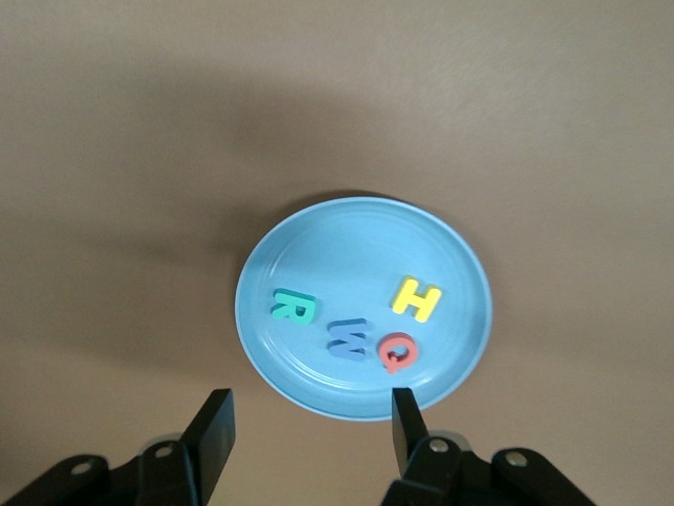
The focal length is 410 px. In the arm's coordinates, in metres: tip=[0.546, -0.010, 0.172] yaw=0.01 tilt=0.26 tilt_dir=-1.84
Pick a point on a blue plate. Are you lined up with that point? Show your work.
Blue plate: pixel (348, 253)
Going straight down, the gripper lands at: (337, 255)
Error right in the image ≈ 0.008 m
Error up in the image ≈ 0.001 m
Image right, in the arm's axes = (cos(yaw), sin(yaw)) = (cos(0.01), sin(0.01)) = (1.000, 0.010)
Image up, in the arm's axes = (-sin(yaw), cos(yaw)) = (-0.010, 1.000)
Move = error right × image right + error up × image up = 0.008 × (1.000, 0.010) + 0.001 × (-0.010, 1.000) = (0.008, 0.001) m
New position = tip + move = (0.546, -0.010) + (0.008, 0.001) = (0.554, -0.009) m
Length of the move = √(0.008² + 0.001²) = 0.008 m
Lined up (within 0.02 m)? 0.008 < 0.02, so yes
